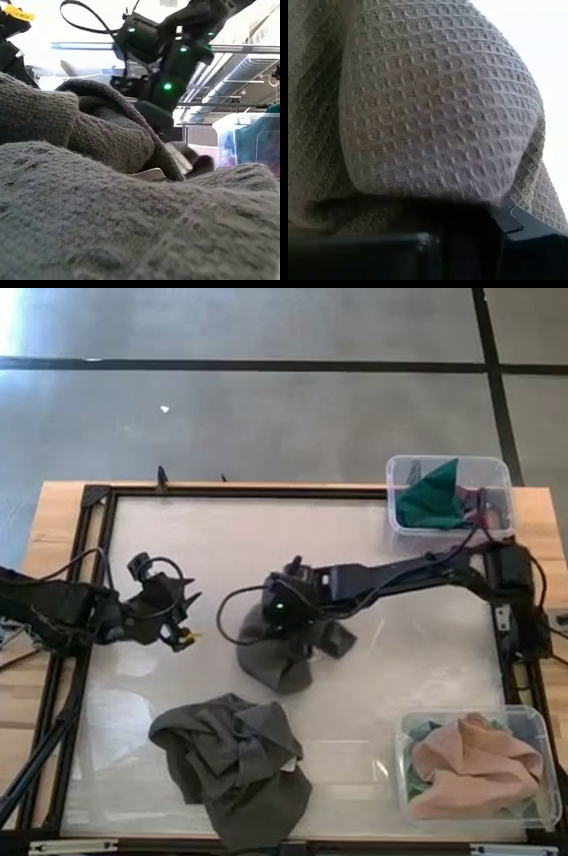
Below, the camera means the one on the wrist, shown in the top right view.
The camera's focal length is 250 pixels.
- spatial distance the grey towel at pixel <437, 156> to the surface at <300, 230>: 65 millimeters
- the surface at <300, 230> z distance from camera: 101 millimeters
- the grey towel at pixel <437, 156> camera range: 82 millimeters
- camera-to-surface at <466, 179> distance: 80 millimeters
